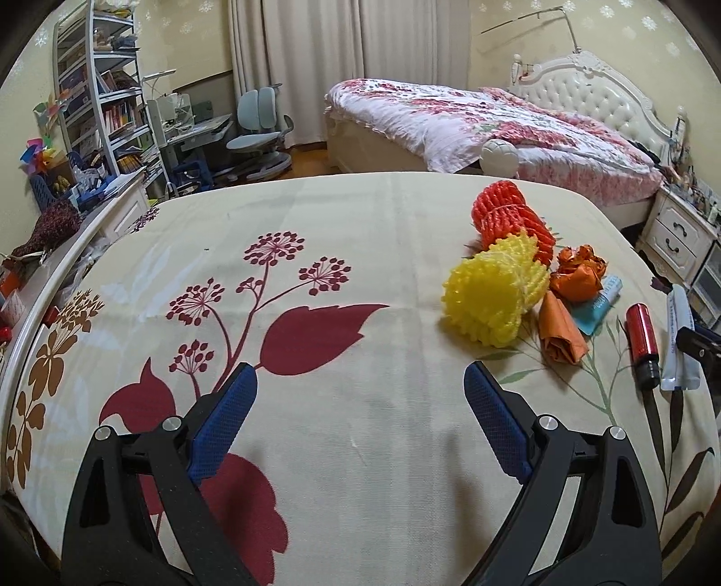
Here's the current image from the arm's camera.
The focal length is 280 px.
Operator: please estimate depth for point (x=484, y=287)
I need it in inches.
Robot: 5.6 inches
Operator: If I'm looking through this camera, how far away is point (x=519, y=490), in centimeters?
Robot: 9.2 centimeters
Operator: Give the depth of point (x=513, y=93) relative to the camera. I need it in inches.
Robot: 79.6 inches
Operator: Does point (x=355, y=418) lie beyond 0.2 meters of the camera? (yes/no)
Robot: No
